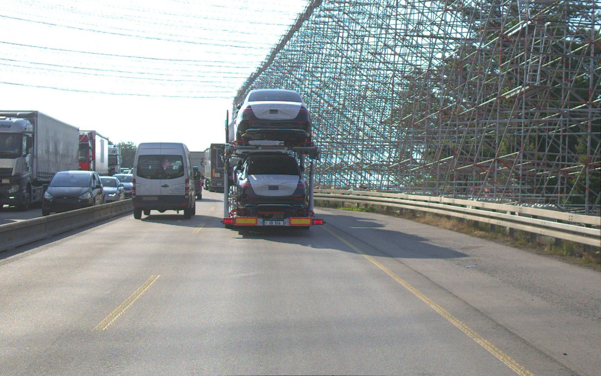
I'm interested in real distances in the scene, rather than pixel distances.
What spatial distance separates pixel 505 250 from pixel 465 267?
4.69 metres

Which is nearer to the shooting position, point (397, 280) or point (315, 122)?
point (397, 280)

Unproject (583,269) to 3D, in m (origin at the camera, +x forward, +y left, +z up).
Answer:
(19.04, -5.07, -1.50)

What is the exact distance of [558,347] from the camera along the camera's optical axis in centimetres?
1010

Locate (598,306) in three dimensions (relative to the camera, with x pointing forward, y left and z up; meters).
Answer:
(13.50, -3.77, -1.52)

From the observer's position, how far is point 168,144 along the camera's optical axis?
117 feet

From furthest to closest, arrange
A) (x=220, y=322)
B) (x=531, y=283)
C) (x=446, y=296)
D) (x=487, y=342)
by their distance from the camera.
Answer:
1. (x=531, y=283)
2. (x=446, y=296)
3. (x=220, y=322)
4. (x=487, y=342)

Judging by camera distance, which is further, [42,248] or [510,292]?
[42,248]

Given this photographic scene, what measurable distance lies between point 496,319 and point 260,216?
16.4 m

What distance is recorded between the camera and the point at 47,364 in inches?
346

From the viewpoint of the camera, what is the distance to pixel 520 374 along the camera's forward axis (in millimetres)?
8688

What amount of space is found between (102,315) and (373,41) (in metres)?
51.4

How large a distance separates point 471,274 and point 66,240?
11078 millimetres

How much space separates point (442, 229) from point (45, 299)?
20.0 metres

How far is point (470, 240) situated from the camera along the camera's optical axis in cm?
2720

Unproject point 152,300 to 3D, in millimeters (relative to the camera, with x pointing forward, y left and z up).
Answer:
(13365, 1817, -1445)

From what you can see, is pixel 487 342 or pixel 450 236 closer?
pixel 487 342

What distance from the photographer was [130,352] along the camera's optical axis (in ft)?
30.9

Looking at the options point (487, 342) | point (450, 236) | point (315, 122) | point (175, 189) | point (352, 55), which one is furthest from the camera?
point (352, 55)

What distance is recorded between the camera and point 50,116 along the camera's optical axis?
1790 inches

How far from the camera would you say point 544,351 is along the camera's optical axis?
9973 millimetres

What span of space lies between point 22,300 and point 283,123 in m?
13.9

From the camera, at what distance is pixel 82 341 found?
10.1 metres
